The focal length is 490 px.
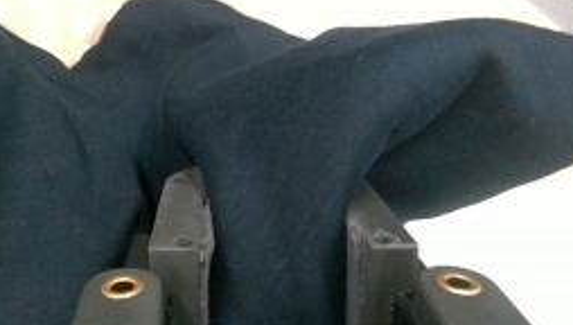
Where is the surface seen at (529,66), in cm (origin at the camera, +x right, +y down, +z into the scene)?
(4.1, -1.6, 9.0)

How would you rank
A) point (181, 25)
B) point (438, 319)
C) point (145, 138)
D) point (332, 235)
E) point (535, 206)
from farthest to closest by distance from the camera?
point (535, 206) → point (181, 25) → point (145, 138) → point (332, 235) → point (438, 319)

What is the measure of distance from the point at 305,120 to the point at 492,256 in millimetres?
163

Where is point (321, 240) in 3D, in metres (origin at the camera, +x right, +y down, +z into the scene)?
(0.005, 0.013, 0.083)

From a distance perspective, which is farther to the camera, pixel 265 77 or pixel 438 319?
pixel 265 77

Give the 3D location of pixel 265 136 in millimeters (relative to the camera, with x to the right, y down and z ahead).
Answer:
(-4, -5, 93)

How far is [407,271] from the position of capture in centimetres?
7.5

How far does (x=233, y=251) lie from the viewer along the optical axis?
0.279ft

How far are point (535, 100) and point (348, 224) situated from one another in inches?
1.57

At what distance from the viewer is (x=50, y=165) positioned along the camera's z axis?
0.326 feet

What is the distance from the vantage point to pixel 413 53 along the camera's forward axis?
0.283ft

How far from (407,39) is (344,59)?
11mm

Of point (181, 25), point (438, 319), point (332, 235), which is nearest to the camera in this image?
point (438, 319)

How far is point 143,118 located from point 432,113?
7.6cm

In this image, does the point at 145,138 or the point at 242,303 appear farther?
the point at 145,138

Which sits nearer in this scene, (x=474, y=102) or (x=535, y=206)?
(x=474, y=102)

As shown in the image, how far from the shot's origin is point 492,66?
8.6 cm

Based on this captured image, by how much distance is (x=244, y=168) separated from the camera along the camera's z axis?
92 millimetres

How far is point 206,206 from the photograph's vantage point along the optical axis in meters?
0.09

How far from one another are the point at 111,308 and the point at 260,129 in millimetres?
46

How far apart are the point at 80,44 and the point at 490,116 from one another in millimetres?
216

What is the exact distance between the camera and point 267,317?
0.08 metres

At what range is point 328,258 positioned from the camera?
0.08m
